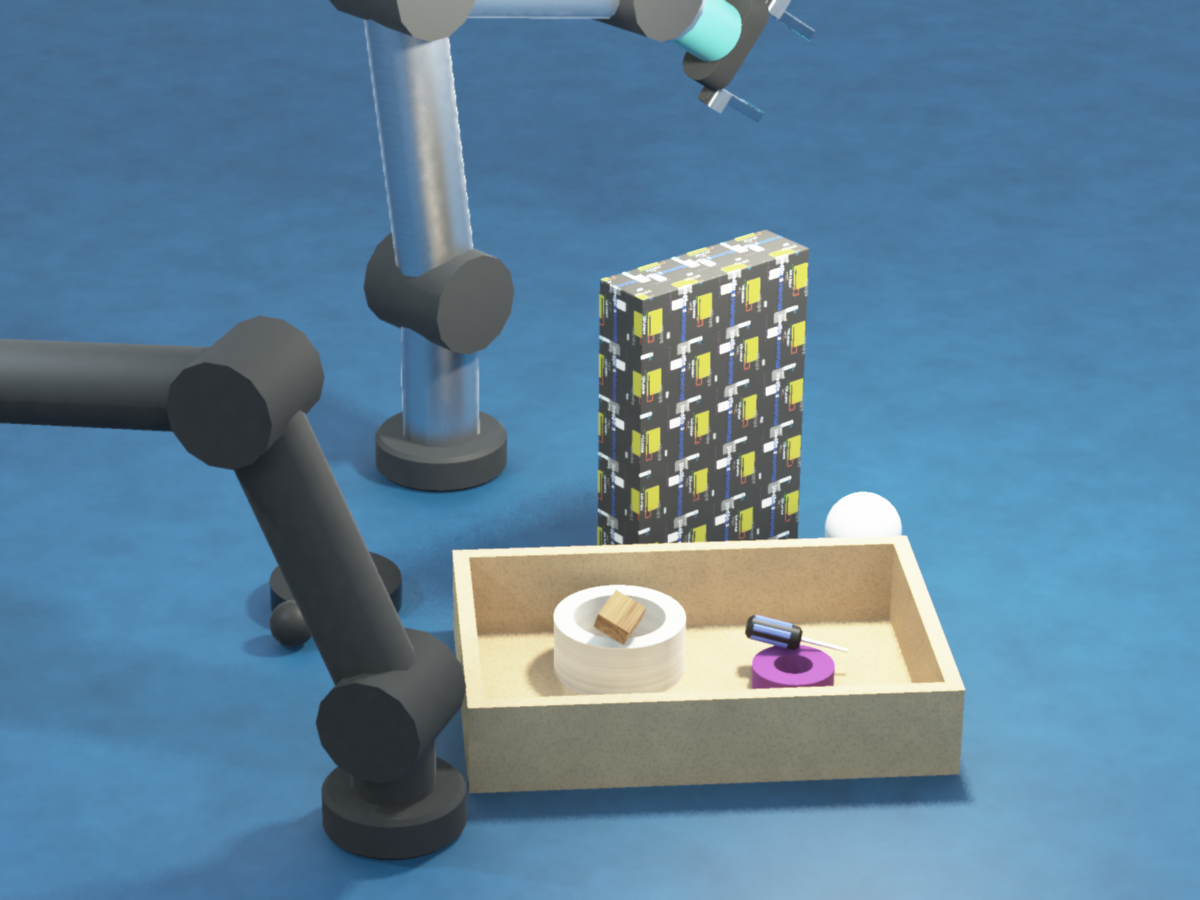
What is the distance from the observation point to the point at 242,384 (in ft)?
7.275

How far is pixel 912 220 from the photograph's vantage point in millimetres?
3522

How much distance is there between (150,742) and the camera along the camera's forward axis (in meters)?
2.491

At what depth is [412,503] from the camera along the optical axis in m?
2.875

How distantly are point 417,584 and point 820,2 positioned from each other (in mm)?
1730

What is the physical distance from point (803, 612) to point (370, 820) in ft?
1.637

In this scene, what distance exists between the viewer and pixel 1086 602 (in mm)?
2714

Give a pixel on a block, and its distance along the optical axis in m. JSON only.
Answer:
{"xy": [619, 617], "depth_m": 2.523}

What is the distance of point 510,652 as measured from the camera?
2620 millimetres

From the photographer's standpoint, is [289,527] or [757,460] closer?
[289,527]

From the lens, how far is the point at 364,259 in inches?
134.05

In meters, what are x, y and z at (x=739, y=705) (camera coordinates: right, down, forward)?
(0.106, 0.194, 2.414)

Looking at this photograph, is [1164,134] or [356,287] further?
[1164,134]

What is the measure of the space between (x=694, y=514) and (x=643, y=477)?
78 mm

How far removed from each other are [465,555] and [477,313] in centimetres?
30.6

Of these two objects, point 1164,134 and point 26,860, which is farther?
point 1164,134

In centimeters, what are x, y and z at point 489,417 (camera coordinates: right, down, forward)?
(-10.3, -3.0, 296.0)

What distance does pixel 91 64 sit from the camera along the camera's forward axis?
13.077 feet
